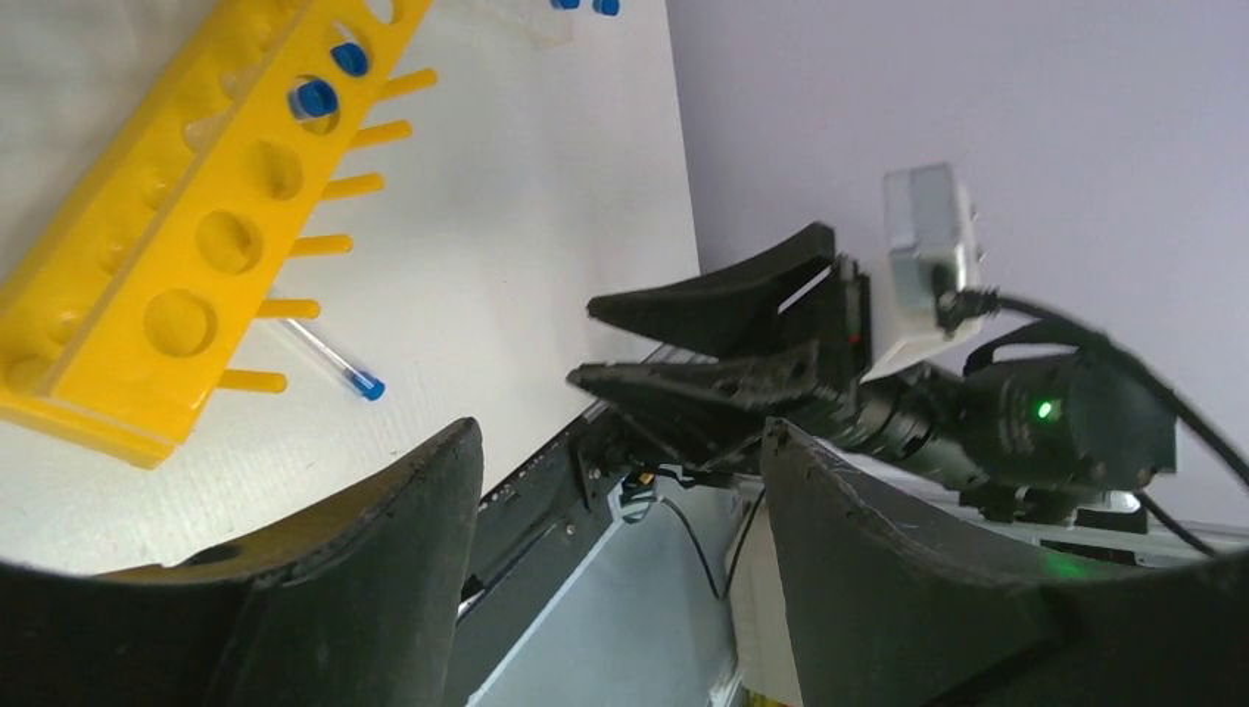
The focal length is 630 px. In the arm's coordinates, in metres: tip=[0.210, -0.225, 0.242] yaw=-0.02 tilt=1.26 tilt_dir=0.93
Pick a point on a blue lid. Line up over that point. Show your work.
Blue lid: pixel (349, 55)
Where the gripper would land: (129, 403)
Error right in the picture ≈ 0.036 m
Error up in the picture ≈ 0.140 m
Picture right, in the arm's axes = (cos(yaw), sin(yaw)) = (cos(-0.02), sin(-0.02)) = (1.000, -0.020)
Picture up, in the arm's axes = (-sin(yaw), cos(yaw)) = (0.020, 1.000)
Move = error right · picture right + error up · picture up = 0.036 · (1.000, -0.020) + 0.140 · (0.020, 1.000) = (0.039, 0.139) m
Goal = tip + move = (0.210, -0.225) + (0.039, 0.139) = (0.249, -0.086) m
Distance to move = √(0.039² + 0.139²) = 0.144 m
Lined up to begin with (within 0.02 m)? 0.144 ≥ 0.02, so no
